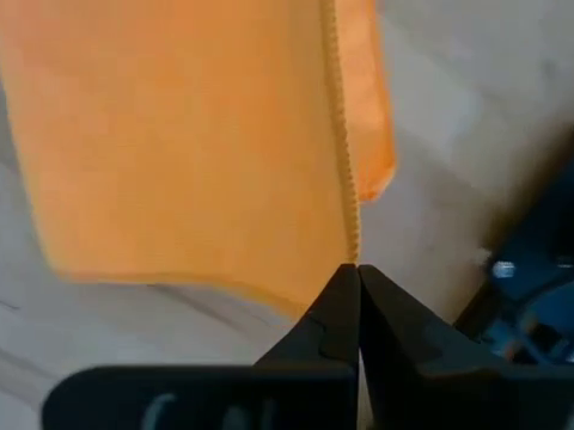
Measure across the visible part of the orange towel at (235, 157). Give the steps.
Physical span ≈ 20.0 cm
Opposite edges: (19, 157), (392, 157)
Span in pixels = 392 - 19 = 373 px
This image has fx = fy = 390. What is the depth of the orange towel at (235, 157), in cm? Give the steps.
Distance = focal length × physical span / span in pixels = 390 × 20.0 / 373 = 20.9 cm
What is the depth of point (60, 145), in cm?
19.8
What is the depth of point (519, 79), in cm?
23.0
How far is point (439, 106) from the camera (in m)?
0.226
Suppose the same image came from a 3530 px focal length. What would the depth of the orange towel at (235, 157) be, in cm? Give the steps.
Distance = focal length × physical span / span in pixels = 3530 × 20.0 / 373 = 189.3 cm
